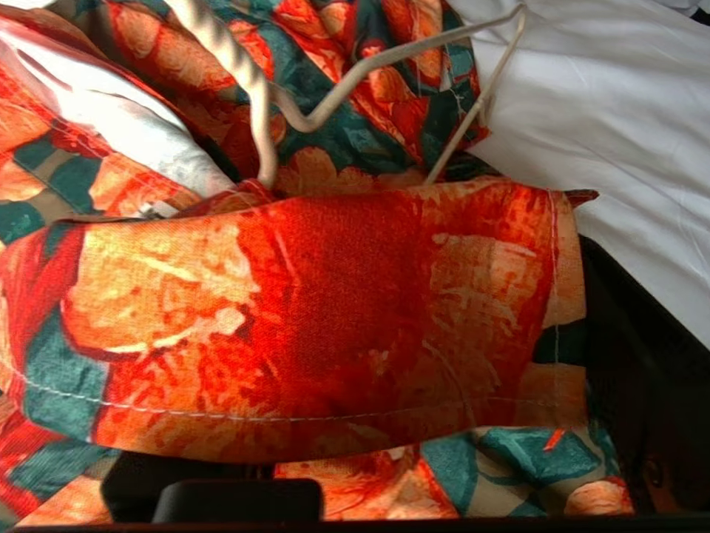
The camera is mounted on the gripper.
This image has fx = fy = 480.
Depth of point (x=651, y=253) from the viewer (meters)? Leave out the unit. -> 0.259
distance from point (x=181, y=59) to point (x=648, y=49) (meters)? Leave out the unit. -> 0.307
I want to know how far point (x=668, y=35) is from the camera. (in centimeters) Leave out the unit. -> 33.1
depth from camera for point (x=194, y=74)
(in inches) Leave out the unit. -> 10.7
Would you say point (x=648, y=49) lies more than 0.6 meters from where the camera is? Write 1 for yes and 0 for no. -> 0
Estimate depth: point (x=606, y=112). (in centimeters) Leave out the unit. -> 30.4
